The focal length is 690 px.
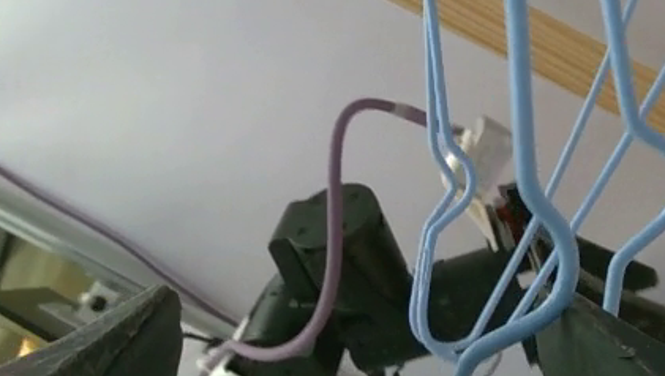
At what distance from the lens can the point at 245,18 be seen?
29.04 inches

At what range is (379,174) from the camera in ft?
2.601

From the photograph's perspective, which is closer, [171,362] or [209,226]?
[171,362]

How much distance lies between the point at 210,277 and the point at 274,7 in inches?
15.34

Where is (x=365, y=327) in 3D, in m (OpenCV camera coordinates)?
(0.021, 0.087, 0.424)

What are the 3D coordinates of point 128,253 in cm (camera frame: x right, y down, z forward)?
(-27.4, 8.9, 94.4)

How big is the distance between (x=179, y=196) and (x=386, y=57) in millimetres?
331

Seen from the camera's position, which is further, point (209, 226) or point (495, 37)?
point (209, 226)

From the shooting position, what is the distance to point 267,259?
2.951 ft

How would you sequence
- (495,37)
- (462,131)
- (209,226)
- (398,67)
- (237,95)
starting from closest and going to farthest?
(462,131) → (495,37) → (398,67) → (237,95) → (209,226)

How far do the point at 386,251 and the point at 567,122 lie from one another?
0.388 m

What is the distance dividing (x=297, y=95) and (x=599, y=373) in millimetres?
680

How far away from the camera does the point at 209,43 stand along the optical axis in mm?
763

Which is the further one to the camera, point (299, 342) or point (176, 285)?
point (176, 285)

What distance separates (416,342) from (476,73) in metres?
0.366

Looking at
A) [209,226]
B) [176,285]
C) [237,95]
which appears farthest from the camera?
[176,285]

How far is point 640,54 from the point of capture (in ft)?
2.155

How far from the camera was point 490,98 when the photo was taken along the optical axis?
714 millimetres

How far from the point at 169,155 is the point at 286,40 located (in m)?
0.221

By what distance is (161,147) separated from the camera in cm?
84.8

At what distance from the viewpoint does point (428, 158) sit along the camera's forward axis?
76.6 cm

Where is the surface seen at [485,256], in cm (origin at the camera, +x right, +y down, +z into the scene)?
(9.5, 4.2, 41.6)

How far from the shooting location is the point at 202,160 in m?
0.843
